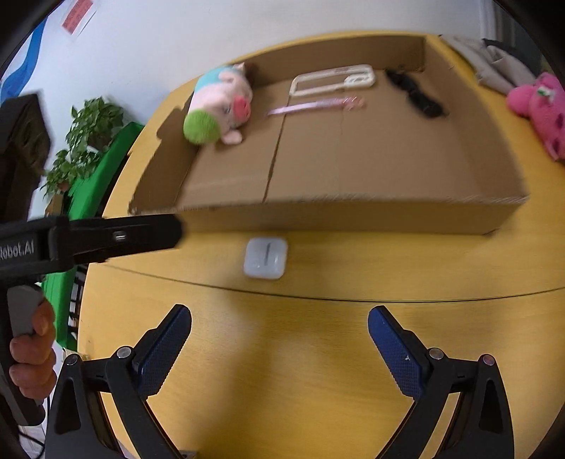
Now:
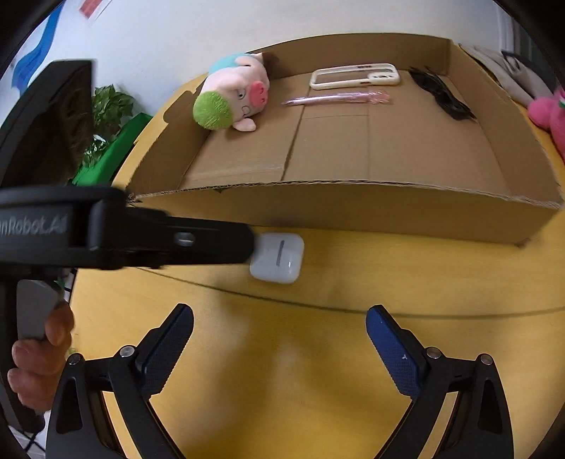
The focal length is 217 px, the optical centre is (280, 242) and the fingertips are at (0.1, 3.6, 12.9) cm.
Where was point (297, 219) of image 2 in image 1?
[280, 224]
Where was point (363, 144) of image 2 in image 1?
[337, 152]
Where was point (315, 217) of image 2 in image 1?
[294, 223]
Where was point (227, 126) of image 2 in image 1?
[216, 139]
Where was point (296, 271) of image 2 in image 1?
[281, 268]
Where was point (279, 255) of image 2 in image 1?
[266, 256]
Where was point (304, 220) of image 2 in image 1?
[287, 225]
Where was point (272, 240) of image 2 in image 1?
[260, 243]
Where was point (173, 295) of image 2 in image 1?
[176, 295]
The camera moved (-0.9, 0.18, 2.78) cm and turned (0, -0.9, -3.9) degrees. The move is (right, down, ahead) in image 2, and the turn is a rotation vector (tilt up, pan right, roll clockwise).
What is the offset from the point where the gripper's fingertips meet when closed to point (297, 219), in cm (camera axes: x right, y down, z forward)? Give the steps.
Same point in image 1: (280, 224)
Lens distortion: small
Without the rotation = (280, 224) rotated by (0, 0.9, 3.9) degrees = (285, 224)
Parallax in x = 285 − 297 = -12 px
Pixels from centre = 285 − 280 = 5 px
Depth = (focal length × move right − pixels from centre × move ahead) ÷ parallax = (217 × (-0.9) − 5 × 2.78) ÷ (-12) = (-195.3 − 13.9) ÷ (-12) = -209.2 ÷ (-12) = 17.4 cm
Right of the camera = (x − centre x) × depth ÷ focal length = (297 − 280) × 17.4 ÷ 217 = 1.4 cm
Down from the camera = (y − centre y) × depth ÷ focal length = (219 − 242) × 17.4 ÷ 217 = -1.8 cm
From the fingertips = (right, down, depth) − fingertips = (1.4, -1.8, 17.4) − (0.1, 3.6, 12.9) = (1.3, -5.4, 4.5) cm
Is that point where the fingertips would close? no
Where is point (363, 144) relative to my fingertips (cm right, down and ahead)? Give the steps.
Same point in image 1: (337, 152)
Lens distortion: too large to triangulate
Estimated depth ≈ 20.9 cm
Right of the camera ≈ 9.1 cm
Down from the camera ≈ -10.8 cm
From the fingertips = (right, down, depth) − fingertips = (9.1, -10.8, 20.9) − (0.1, 3.6, 12.9) = (9.0, -14.4, 8.0) cm
Is that point where the fingertips would close? no
